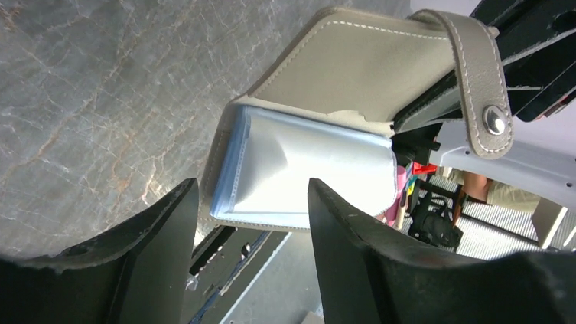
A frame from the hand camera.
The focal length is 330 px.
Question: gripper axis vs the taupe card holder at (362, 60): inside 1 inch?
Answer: No.

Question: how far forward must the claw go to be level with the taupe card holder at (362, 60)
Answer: Roughly 2.1 centimeters ahead of the tips.

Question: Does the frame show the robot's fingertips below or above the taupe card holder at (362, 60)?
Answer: In the frame, the robot's fingertips are below the taupe card holder at (362, 60).

